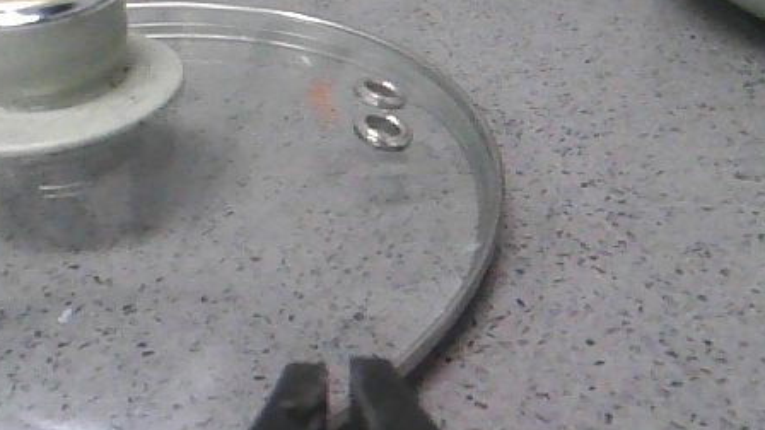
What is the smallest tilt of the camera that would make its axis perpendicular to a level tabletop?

55°

